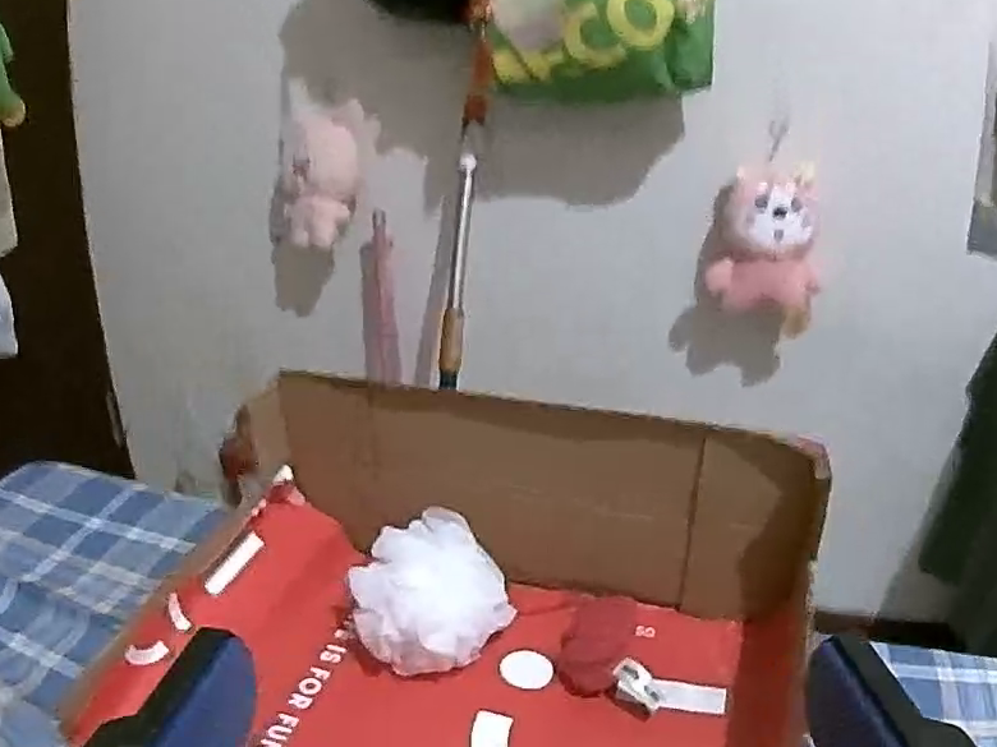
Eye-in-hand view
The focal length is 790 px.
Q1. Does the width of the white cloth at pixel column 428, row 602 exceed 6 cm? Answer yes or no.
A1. yes

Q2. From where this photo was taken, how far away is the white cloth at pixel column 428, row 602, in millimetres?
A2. 435 mm

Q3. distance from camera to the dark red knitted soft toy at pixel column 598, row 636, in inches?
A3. 17.8 in

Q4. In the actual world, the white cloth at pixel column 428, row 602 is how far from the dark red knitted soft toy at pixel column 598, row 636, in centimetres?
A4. 10.2 cm

